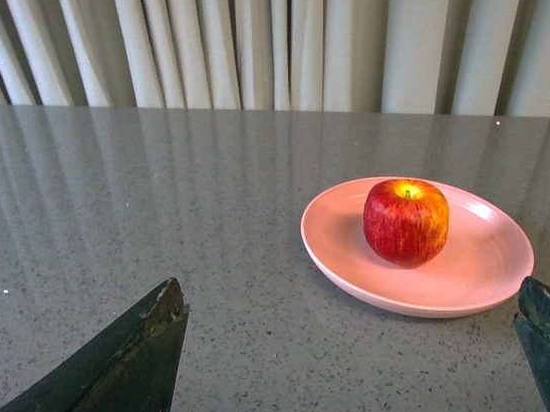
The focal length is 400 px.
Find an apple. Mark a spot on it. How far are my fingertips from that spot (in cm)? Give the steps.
Where the fingertips would meet: pixel (343, 283), depth ≈ 10.2 cm
Apple: pixel (407, 222), depth ≈ 30.2 cm
Ahead = object depth - fingertip depth = 30.2 - 10.2 = 20.0 cm
Right of the fingertips ≈ 6.6 cm
Down from the fingertips ≈ -0.4 cm
Distance = sqrt(ahead^2 + right^2 + down^2) = sqrt(20.0^2 + 6.6^2 + (-0.4)^2) = 21.1 cm
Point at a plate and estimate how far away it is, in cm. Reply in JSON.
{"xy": [479, 259], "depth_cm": 34.9}
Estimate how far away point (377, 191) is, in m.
0.328
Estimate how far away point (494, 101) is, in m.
0.722
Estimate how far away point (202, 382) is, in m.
0.244
